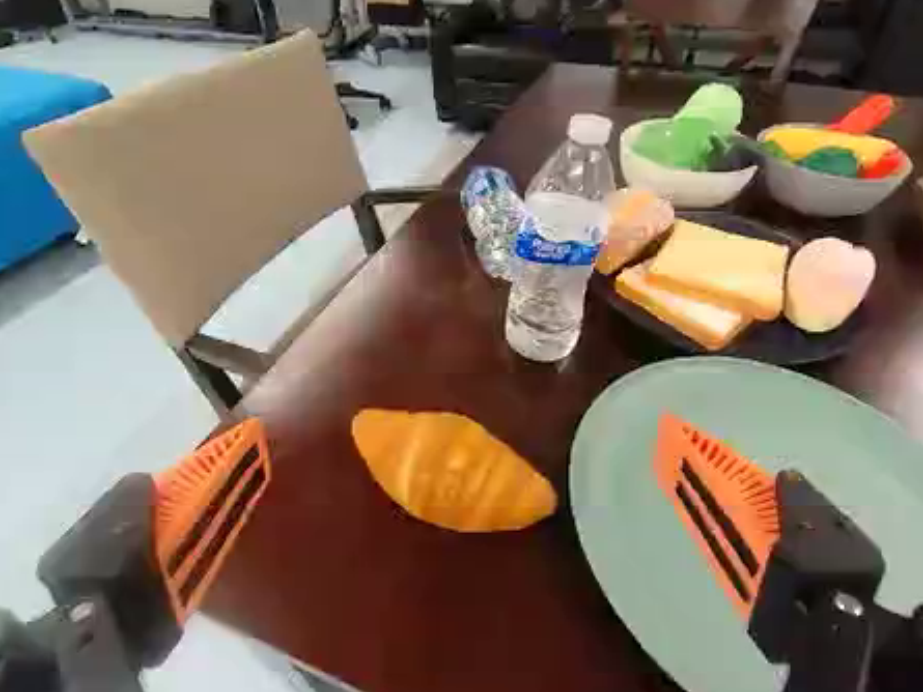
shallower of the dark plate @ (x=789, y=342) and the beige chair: dark plate
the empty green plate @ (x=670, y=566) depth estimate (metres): 0.293
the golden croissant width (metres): 0.070
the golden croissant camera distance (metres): 0.300
